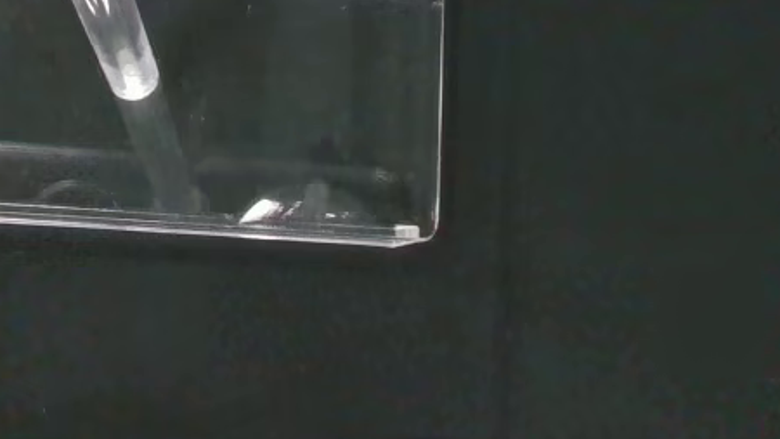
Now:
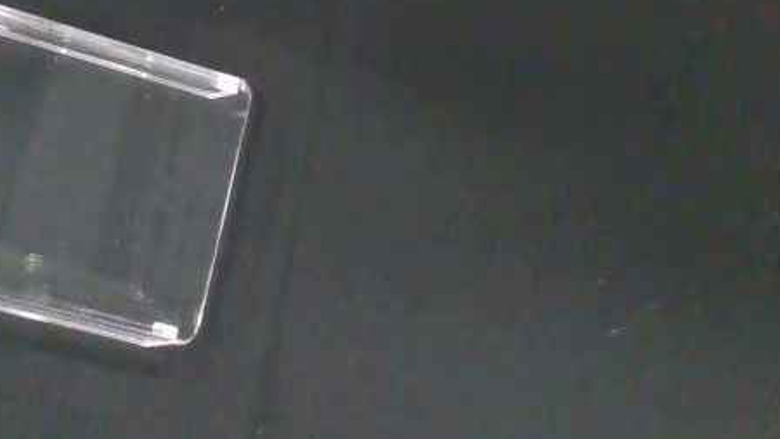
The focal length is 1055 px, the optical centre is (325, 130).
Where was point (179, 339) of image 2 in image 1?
[421, 237]
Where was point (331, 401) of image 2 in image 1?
[582, 269]
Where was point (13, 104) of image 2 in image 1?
[224, 44]
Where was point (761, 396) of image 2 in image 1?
out of view
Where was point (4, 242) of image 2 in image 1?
[245, 175]
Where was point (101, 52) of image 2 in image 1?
out of view
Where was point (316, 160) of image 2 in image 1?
[523, 32]
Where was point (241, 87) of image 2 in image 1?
out of view
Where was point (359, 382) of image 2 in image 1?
[607, 246]
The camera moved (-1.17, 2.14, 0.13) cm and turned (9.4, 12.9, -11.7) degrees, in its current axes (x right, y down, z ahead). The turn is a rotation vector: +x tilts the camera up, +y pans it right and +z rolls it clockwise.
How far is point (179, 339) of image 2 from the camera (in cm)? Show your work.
Match in image 1: (421, 237)
Lens distortion: small
Without the rotation = (421, 237) rotated by (-9.4, -12.9, 11.7) degrees = (140, 411)
Disparity in y = 411 - 339 = 72 px
Pixels from centre = 411 - 130 = 281 px
Depth = (focal length * move down - pixels from centre * move ahead) / disparity = (1055 * 2.14 - 281 * 0.13) / 72 = (2257.7 - 36.53) / 72 = 2221.17 / 72 = 30.8 cm
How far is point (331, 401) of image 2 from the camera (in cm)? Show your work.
Match in image 1: (582, 269)
Lens distortion: small
Without the rotation = (582, 269) rotated by (-9.4, -12.9, 11.7) degrees = (294, 470)
Disparity in y = 470 - 401 = 69 px
Pixels from centre = 470 - 130 = 340 px
Depth = (focal length * move down - pixels from centre * move ahead) / disparity = (1055 * 2.14 - 340 * 0.13) / 69 = (2257.7 - 44.2) / 69 = 2213.5 / 69 = 32.1 cm
